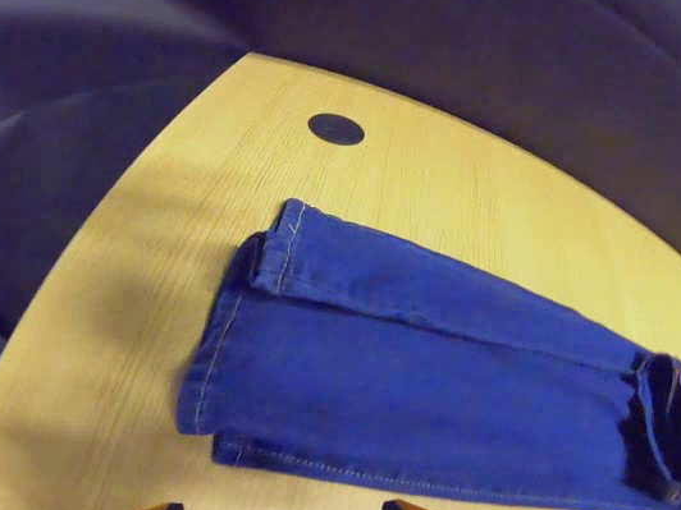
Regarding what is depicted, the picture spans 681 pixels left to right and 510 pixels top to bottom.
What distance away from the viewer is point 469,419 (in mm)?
227

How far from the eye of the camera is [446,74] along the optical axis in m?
0.393

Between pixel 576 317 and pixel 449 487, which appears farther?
pixel 576 317

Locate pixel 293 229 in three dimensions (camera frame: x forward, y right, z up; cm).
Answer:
(27.5, -3.1, 2.0)

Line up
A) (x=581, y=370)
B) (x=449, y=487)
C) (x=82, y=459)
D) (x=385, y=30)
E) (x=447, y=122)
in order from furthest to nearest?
(x=447, y=122) → (x=385, y=30) → (x=581, y=370) → (x=449, y=487) → (x=82, y=459)

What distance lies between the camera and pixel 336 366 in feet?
0.734

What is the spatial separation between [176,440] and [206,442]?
0.016m

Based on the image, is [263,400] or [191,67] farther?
[191,67]

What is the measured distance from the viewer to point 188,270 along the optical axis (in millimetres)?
240

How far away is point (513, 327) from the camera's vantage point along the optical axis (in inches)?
10.94

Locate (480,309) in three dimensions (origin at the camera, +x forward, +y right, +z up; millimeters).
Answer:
(277, 100, -41)

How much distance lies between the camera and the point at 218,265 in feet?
0.815

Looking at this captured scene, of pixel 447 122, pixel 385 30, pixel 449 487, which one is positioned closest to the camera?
pixel 449 487

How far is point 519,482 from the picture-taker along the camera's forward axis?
213 millimetres

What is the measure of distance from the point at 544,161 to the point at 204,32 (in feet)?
1.407

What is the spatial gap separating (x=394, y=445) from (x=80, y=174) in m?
0.475

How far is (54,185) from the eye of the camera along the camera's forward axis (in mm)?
412

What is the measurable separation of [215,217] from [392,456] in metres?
0.207

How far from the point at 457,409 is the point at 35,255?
0.509 meters

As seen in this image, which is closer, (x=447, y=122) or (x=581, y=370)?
(x=581, y=370)

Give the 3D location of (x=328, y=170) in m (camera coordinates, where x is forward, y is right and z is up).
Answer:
(0.336, -0.009, 0.081)

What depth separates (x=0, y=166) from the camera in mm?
361

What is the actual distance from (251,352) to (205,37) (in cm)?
38.5
